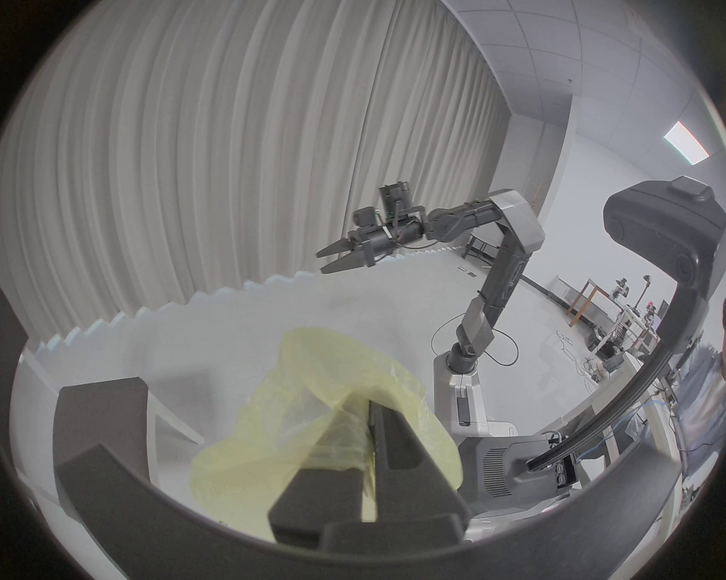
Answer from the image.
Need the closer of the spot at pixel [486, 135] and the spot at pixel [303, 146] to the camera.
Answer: the spot at pixel [303, 146]
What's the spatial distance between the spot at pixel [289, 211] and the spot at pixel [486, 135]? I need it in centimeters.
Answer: 272 cm
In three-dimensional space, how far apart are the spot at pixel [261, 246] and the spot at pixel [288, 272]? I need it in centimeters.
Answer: 34 cm
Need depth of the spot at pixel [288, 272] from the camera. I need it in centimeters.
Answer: 149 cm
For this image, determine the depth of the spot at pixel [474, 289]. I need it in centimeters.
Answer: 212 cm
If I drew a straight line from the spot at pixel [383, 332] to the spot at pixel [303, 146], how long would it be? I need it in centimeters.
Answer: 129 cm
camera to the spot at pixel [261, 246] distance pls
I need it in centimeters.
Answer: 121 cm
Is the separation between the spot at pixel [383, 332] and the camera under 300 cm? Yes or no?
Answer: yes
